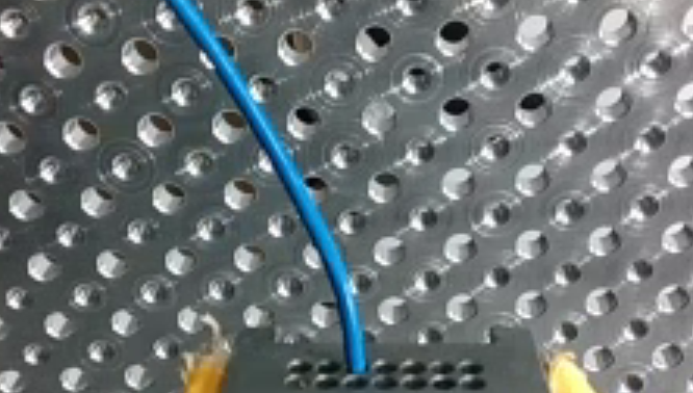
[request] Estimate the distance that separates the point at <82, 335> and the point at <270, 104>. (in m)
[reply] My estimate is 0.096 meters.
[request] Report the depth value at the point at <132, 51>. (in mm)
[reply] It's 249 millimeters away.
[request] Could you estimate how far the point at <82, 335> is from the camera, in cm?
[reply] Somewhere near 28.4 centimeters.
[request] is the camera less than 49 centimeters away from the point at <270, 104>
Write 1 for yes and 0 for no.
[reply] 1
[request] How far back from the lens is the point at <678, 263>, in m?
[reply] Looks like 0.263 meters.
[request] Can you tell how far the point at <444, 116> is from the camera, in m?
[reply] It's roughly 0.248 meters from the lens.
